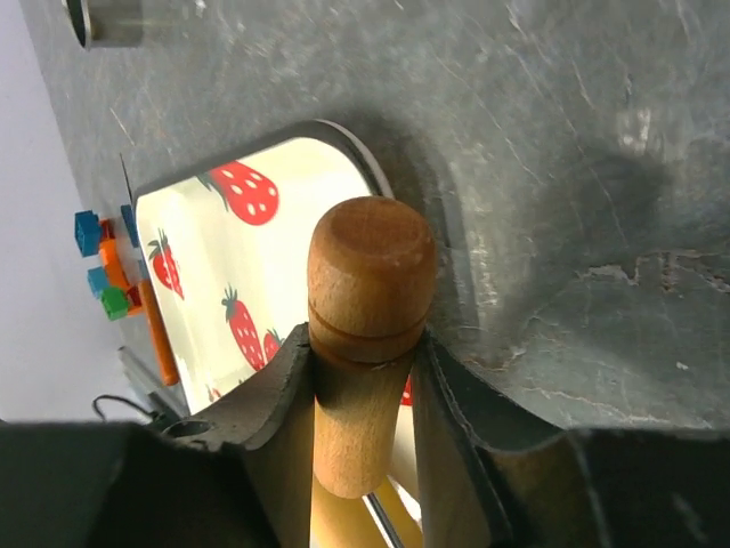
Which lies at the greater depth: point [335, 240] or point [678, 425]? point [678, 425]
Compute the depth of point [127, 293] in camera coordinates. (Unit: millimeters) Roughly 607 millimetres.
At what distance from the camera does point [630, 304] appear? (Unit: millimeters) Its depth is about 124 millimetres.
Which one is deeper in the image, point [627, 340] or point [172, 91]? Point [172, 91] is further.
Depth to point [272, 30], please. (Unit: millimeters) Around 217 millimetres.
